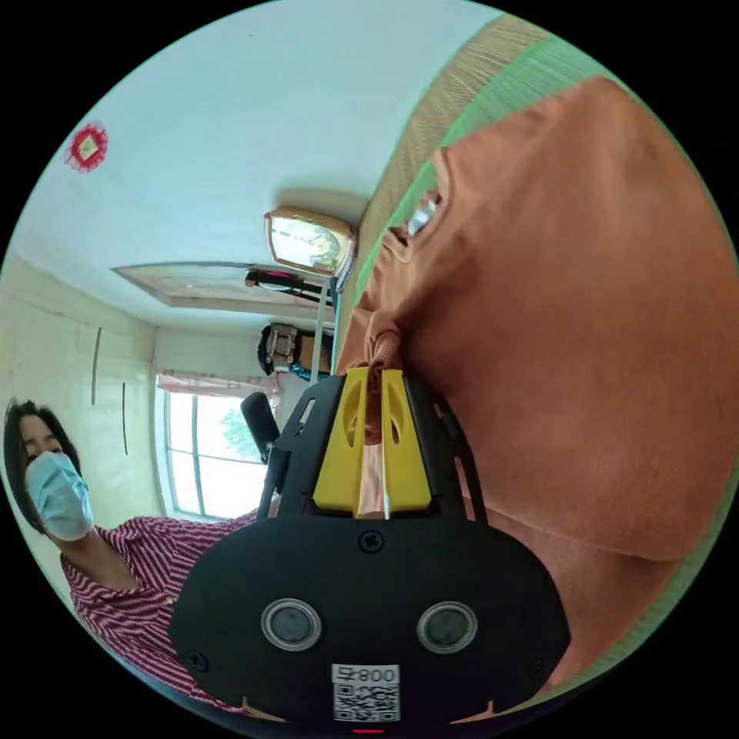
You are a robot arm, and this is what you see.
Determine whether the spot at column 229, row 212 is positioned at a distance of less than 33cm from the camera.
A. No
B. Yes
A
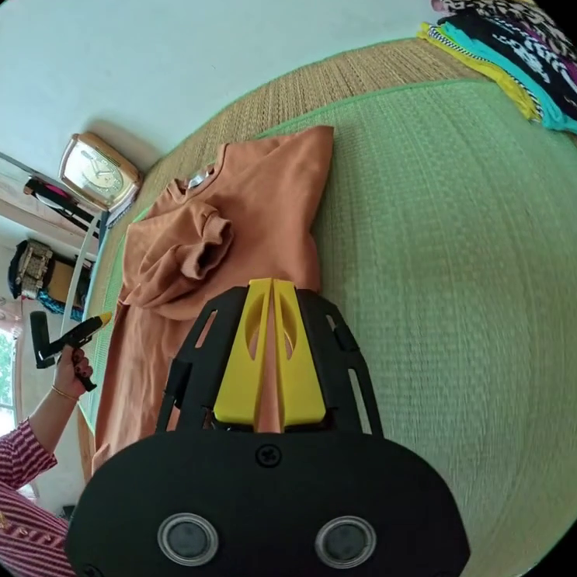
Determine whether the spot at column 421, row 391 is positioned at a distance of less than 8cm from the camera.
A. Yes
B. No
B
